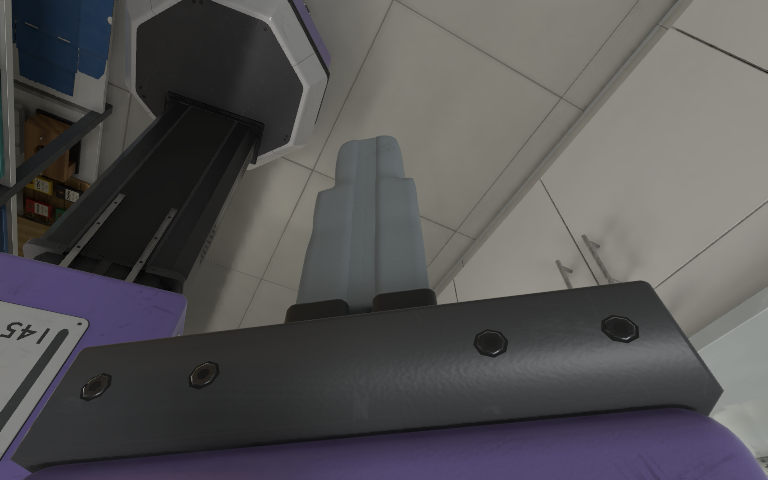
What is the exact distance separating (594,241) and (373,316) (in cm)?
111.9

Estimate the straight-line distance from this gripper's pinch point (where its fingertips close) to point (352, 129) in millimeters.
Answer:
1316

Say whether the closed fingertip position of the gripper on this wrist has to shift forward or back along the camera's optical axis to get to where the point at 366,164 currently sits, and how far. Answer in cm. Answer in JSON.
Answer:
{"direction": "back", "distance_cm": 2.3}

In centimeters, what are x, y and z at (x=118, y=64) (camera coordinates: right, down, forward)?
(-79.4, -52.5, 128.2)

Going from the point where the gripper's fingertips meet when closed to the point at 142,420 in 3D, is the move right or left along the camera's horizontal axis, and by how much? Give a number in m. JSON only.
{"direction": "left", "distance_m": 0.031}

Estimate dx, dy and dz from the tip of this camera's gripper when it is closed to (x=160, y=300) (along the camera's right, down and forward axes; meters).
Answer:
(-0.224, 0.085, 0.284)

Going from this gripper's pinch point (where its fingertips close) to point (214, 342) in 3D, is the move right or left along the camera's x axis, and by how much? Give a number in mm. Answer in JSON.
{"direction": "left", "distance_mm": 24}

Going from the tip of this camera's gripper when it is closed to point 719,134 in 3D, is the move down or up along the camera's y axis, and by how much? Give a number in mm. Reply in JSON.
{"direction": "up", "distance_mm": 188}

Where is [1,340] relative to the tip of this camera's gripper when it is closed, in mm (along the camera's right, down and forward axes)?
(-312, 106, 202)

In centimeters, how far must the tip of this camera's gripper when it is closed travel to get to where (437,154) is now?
136.8

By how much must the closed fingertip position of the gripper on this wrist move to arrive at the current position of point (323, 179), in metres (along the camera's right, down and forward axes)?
(-0.214, -0.193, 1.386)

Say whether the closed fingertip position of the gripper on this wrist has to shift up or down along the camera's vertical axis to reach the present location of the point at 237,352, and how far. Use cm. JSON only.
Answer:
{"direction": "down", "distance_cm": 4.1}

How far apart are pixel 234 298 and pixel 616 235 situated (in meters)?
1.55

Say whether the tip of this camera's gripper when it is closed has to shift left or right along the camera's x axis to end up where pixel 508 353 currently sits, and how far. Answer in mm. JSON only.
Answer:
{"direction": "right", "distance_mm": 21}

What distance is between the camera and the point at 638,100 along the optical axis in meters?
1.10

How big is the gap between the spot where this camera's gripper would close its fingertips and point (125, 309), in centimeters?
37.2

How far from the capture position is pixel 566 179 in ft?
4.08

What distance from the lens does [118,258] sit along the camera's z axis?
67.8 centimetres

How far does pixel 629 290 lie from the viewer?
0.211 feet

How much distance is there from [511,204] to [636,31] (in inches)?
25.12
